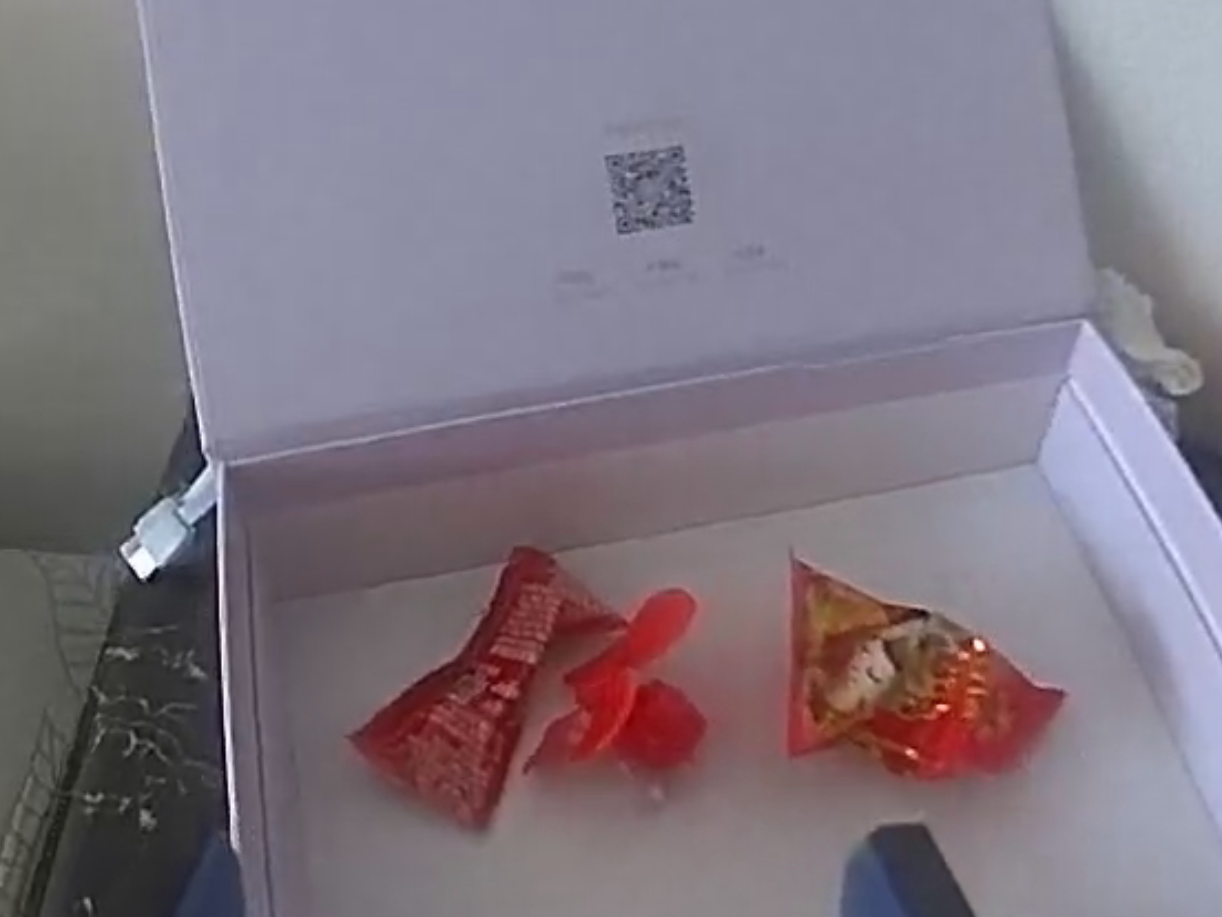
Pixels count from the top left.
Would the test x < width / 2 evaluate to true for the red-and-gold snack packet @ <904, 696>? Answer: No.
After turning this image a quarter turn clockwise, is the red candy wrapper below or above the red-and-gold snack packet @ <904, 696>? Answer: Above.
